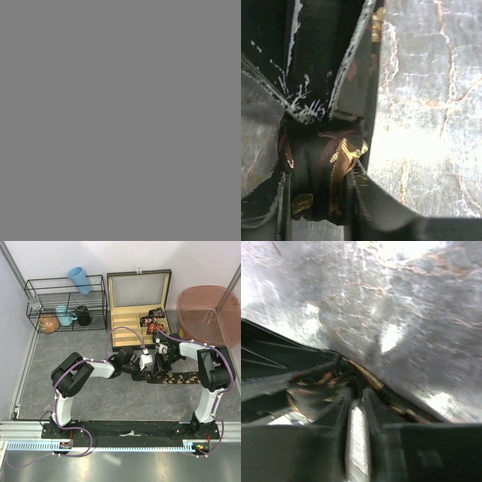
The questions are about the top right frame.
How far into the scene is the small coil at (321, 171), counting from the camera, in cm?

12.1

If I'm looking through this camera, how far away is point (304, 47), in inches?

4.0

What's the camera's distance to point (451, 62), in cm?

19.7

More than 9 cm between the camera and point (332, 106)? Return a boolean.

True

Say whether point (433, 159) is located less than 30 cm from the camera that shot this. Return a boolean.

True

